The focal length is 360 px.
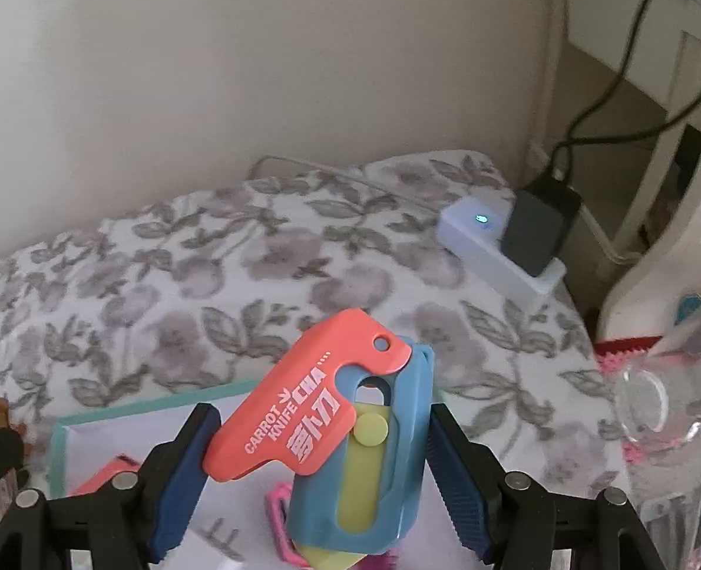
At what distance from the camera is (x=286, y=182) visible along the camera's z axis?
39.0 centimetres

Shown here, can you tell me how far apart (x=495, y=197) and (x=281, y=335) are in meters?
0.257

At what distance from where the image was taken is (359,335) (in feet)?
0.358

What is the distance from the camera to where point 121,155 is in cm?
36.9

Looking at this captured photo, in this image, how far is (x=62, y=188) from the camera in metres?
0.375

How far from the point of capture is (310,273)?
1.005ft

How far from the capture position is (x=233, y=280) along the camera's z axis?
0.308m

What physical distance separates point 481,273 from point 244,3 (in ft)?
1.139

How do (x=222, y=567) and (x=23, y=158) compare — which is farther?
(x=23, y=158)

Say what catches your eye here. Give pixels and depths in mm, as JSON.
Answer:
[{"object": "black charger", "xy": [541, 233], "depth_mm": 226}]

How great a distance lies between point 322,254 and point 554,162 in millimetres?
205

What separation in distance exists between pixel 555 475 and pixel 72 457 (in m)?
0.363

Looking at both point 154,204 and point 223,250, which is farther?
point 154,204

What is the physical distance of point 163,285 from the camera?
313mm

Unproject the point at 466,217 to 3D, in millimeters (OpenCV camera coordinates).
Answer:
(99, -59, 297)

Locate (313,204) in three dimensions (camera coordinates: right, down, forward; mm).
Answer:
(-37, -82, 363)

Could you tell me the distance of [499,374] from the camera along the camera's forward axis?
24.1cm

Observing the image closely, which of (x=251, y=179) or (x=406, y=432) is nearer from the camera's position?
(x=406, y=432)
